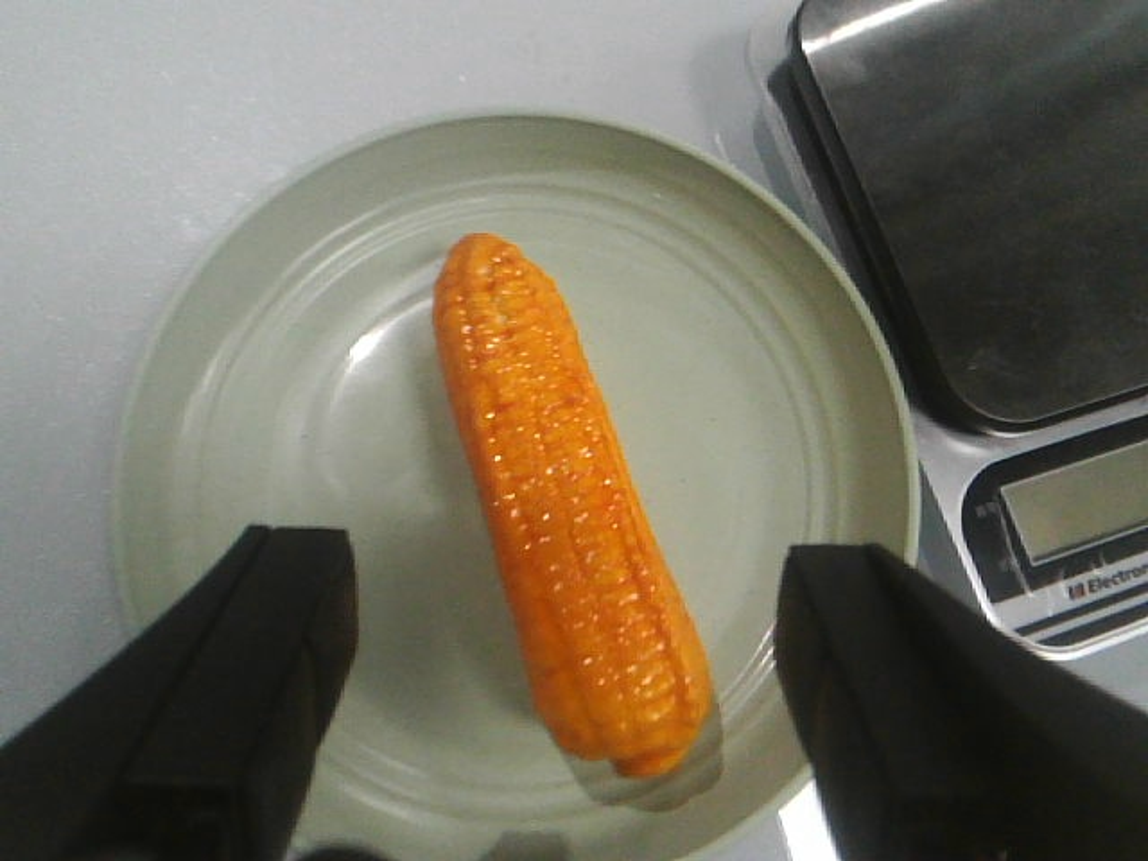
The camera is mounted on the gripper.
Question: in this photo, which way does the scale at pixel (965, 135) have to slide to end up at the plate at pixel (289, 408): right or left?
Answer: left

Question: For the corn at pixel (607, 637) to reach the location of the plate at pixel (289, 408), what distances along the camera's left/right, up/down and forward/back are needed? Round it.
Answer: left by 0.08 m, up by 0.05 m, forward by 0.05 m

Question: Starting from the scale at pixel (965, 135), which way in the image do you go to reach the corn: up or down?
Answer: down

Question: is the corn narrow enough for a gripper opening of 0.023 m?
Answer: no

